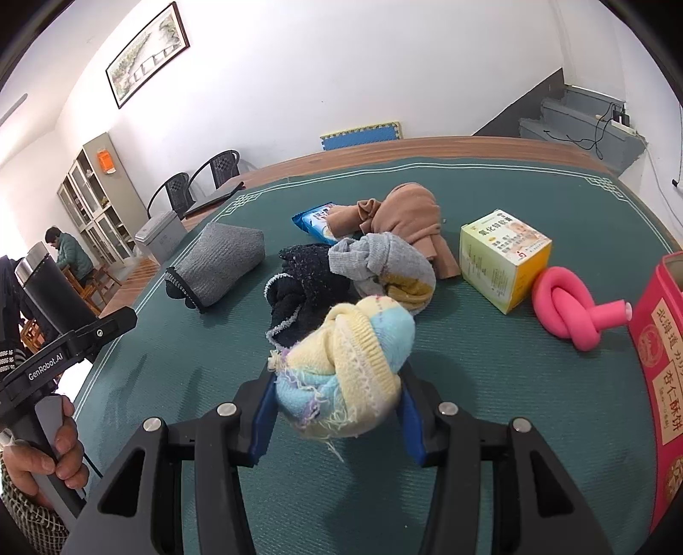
farther one between the green mat located at (x=491, y=384) and the tan cloth located at (x=409, y=223): The tan cloth.
distance camera to the grey-yellow sock located at (x=385, y=264): 5.8 inches.
point (x=548, y=289) camera distance: 4.9 inches.
more distant: the yellow-green carton located at (x=503, y=256) or the pastel yellow-and-blue sock ball located at (x=345, y=372): The yellow-green carton.
point (x=482, y=317)/point (x=176, y=136) farther from lens: Point (x=176, y=136).
camera-to-point (x=558, y=299) distance: 4.7 inches.
